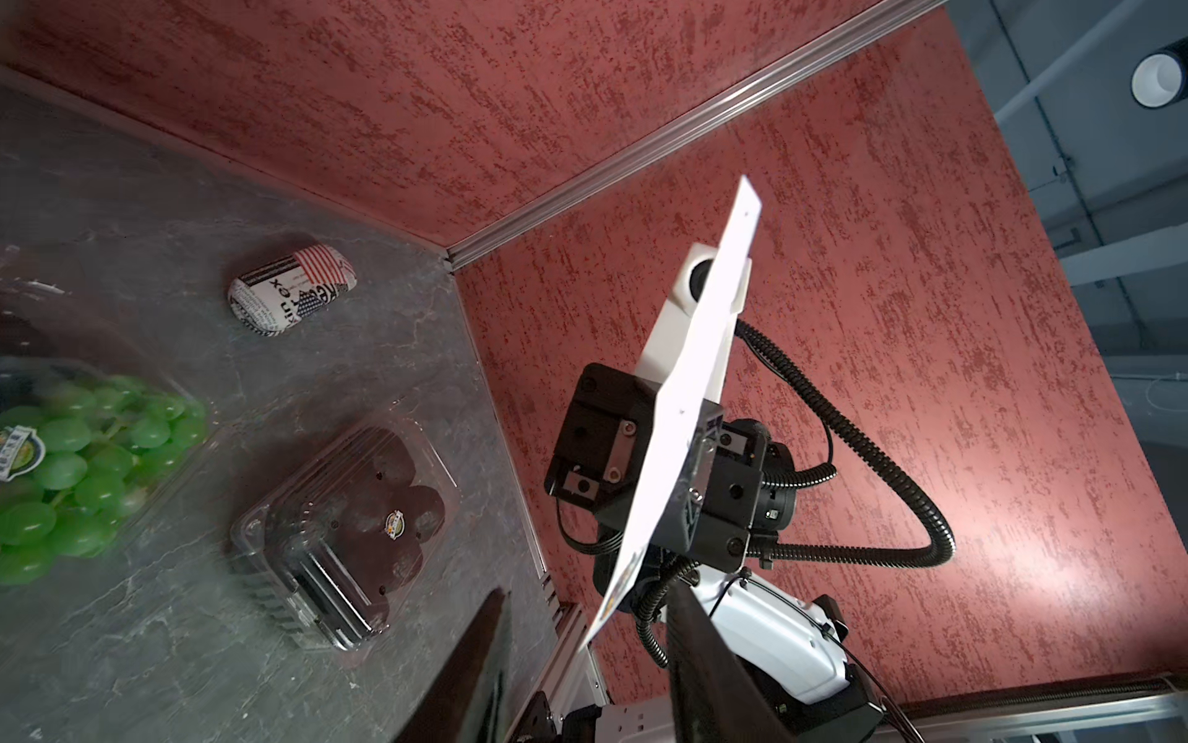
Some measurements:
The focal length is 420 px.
Question: Please estimate the real-world length of the small printed can, taking its longest visible dimension. Report lengths in m. Reply in plain English.
Answer: Measured end to end, the small printed can is approximately 0.144 metres.

Question: depth of the small printed can
Report lengths in m. Reply in plain English.
Answer: From the lens, the small printed can is about 0.438 metres away.

